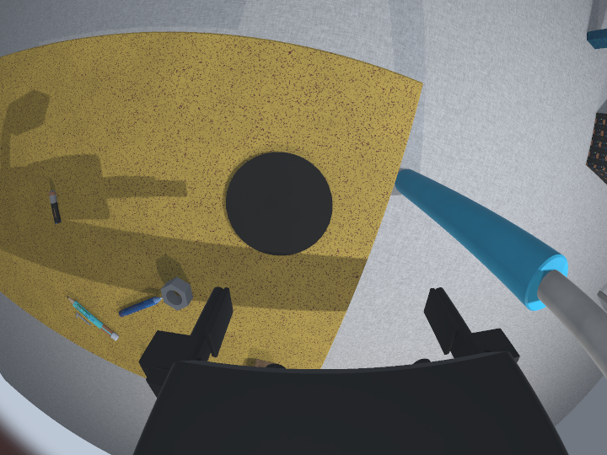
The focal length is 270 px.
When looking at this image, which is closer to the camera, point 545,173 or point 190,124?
point 190,124

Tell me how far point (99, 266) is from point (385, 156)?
0.371 metres

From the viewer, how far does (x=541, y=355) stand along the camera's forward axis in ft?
4.045

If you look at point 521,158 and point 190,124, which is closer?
point 190,124

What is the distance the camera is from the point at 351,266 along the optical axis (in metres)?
0.274

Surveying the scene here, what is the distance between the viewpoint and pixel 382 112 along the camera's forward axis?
0.220 m

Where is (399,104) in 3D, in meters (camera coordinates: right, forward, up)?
(0.086, 0.216, 0.110)

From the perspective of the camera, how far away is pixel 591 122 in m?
0.710

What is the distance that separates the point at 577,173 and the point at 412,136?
0.953m

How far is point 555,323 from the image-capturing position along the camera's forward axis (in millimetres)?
1128

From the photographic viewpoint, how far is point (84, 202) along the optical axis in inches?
10.15

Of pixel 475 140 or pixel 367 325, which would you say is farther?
pixel 367 325

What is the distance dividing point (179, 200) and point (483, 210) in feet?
1.598

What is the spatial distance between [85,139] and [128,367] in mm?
376

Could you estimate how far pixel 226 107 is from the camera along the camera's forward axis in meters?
0.222

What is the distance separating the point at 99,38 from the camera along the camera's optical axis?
0.619 feet

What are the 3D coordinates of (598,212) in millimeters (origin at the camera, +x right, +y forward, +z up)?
(1633, 865, 82)
